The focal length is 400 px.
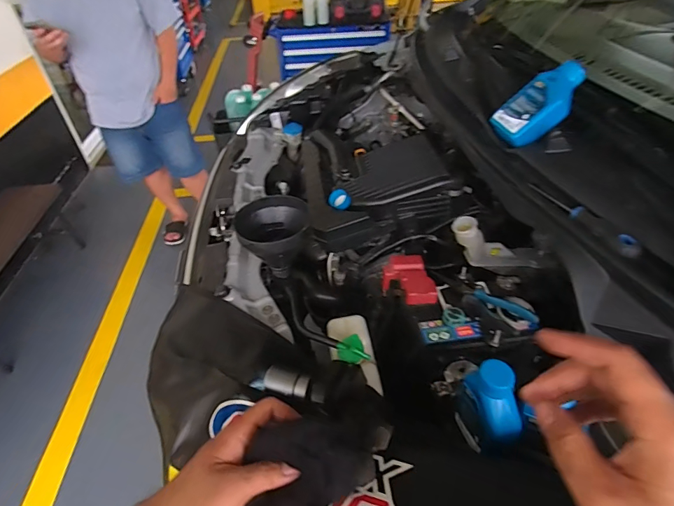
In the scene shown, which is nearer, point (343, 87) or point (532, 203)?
point (532, 203)

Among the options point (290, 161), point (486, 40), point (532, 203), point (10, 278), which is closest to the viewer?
point (532, 203)

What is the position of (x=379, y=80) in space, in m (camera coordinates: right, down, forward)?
(0.146, -0.596, 1.389)

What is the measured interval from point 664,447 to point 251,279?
65.8 centimetres

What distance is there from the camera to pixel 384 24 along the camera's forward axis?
8.353 ft

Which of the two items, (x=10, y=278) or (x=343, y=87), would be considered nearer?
(x=343, y=87)

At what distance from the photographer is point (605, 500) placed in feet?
0.68

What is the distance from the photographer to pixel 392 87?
1.36 m

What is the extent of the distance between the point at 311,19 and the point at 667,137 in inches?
97.76

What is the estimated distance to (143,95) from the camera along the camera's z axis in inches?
79.23

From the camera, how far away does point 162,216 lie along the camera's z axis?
269.7cm

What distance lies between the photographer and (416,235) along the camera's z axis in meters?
0.84

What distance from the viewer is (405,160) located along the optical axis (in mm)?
918

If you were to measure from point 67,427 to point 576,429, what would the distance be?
6.496 ft

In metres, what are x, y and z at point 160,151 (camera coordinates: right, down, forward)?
(-0.972, -0.556, 2.199)

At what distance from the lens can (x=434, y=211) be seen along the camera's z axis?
86.0 centimetres

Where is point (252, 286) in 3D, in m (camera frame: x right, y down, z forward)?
(-0.161, 0.063, 0.759)

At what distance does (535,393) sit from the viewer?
27.6 cm

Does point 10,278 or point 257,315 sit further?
point 10,278

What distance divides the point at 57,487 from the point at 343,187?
5.291 ft

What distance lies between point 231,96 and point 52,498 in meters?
1.80

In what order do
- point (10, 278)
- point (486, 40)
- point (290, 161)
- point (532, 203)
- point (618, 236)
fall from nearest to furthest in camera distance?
point (618, 236) → point (532, 203) → point (486, 40) → point (290, 161) → point (10, 278)

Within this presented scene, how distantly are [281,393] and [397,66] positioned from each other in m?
1.24
